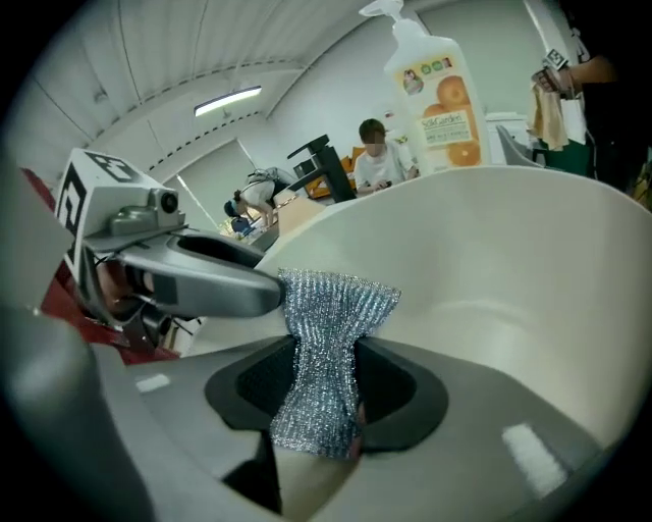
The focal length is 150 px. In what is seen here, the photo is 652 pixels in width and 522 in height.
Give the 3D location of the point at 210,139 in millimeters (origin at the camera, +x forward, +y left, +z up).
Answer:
(2366, 2565, 2695)

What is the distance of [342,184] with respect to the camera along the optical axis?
32.9 cm

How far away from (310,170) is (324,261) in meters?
4.063

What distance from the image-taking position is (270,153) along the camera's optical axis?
3281 millimetres

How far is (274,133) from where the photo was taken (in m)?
3.156

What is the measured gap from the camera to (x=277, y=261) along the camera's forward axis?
0.095 meters

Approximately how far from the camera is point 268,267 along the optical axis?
95 millimetres

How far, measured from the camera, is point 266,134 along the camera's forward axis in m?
3.055

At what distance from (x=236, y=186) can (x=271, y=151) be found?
4.076 feet

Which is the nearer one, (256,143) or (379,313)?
(379,313)

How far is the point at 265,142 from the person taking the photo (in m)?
3.118

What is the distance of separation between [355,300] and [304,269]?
3.9 centimetres

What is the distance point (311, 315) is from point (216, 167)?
4217 mm

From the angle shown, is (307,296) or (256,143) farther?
(256,143)

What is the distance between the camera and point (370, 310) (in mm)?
97

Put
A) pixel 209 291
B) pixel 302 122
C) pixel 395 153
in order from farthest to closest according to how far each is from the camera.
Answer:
pixel 302 122 > pixel 395 153 > pixel 209 291

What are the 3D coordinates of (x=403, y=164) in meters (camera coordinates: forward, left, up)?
(1.024, -0.616, 0.763)

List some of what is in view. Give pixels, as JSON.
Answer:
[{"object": "bottle", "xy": [439, 96]}, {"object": "cream round pan", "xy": [509, 265]}, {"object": "silver wire-mesh scrubber", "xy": [334, 303]}]
